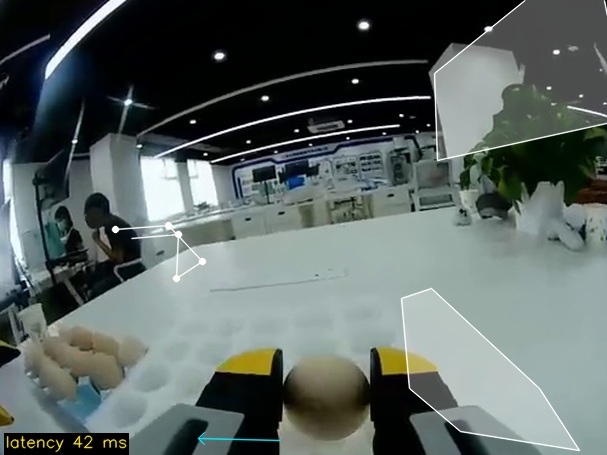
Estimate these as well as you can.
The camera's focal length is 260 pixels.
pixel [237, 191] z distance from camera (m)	5.9
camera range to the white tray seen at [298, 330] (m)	0.3
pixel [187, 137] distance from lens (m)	5.2
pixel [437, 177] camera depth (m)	2.7
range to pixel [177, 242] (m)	3.0
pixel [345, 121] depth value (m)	5.2
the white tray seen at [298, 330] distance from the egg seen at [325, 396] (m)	0.2
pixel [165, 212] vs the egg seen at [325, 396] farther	pixel [165, 212]
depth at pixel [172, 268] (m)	0.8
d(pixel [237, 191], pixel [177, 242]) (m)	3.0
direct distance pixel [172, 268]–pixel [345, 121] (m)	5.2
